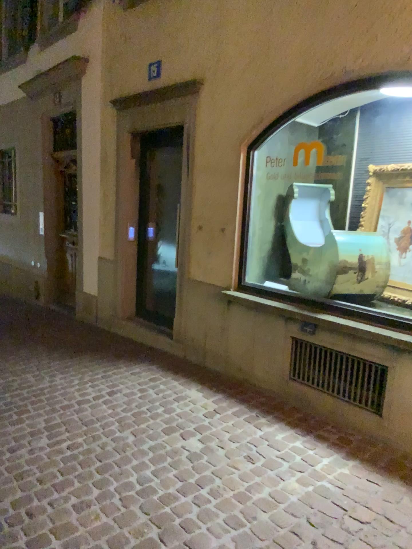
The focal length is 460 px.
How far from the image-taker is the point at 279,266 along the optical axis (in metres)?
3.92

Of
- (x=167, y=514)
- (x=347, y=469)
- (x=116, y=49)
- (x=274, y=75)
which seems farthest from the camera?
(x=116, y=49)

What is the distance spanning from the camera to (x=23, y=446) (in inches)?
101

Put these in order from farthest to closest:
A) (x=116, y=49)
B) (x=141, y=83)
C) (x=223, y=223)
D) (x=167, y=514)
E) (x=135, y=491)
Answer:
(x=116, y=49) → (x=141, y=83) → (x=223, y=223) → (x=135, y=491) → (x=167, y=514)

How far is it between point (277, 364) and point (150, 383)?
0.96 meters

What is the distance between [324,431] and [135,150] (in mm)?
3327

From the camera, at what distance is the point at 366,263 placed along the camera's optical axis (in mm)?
3049

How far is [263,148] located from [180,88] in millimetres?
919

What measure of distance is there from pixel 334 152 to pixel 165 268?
6.95 ft

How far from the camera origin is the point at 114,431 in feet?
8.93

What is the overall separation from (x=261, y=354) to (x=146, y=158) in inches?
101

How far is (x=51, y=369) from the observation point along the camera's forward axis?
3.78 metres

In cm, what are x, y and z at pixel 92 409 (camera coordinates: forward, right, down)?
(301, -74, 93)

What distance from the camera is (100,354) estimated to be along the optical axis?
4152 mm

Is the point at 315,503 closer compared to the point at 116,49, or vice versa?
the point at 315,503

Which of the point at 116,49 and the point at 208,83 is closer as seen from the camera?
the point at 208,83

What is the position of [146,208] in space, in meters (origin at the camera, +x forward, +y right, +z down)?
(4.95, -0.64, -0.65)

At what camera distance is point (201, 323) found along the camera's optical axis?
3.87 meters

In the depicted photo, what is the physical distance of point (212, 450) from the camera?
8.26 feet

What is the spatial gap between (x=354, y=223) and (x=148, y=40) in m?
2.69

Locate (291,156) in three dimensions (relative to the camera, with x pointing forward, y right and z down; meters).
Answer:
(3.20, 0.61, -0.78)

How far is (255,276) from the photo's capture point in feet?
12.4

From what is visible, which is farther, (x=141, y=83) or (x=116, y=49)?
(x=116, y=49)
